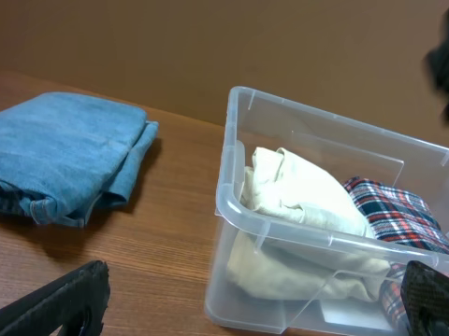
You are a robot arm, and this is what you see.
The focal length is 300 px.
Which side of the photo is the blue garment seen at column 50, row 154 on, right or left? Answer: left
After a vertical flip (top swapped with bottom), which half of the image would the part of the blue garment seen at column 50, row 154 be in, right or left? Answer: left
